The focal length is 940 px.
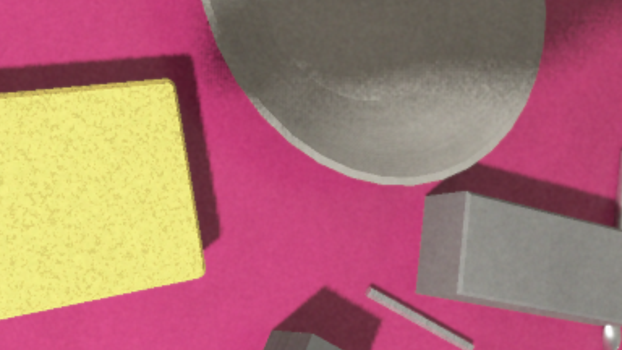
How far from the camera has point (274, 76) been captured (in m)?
0.34

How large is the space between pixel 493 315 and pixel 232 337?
4.89 inches

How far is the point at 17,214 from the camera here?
279 millimetres

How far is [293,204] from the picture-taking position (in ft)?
1.18

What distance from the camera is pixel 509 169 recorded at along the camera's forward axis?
1.368 ft

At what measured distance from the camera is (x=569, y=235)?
0.39 meters

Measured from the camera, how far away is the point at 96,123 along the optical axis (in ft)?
0.97

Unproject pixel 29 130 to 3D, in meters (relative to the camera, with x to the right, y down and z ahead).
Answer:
(-0.085, -0.014, 0.283)

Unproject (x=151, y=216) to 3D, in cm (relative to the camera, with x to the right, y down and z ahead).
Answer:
(-5.1, 1.3, 30.1)

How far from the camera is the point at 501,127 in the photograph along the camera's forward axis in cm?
38.5

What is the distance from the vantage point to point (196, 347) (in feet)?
1.09
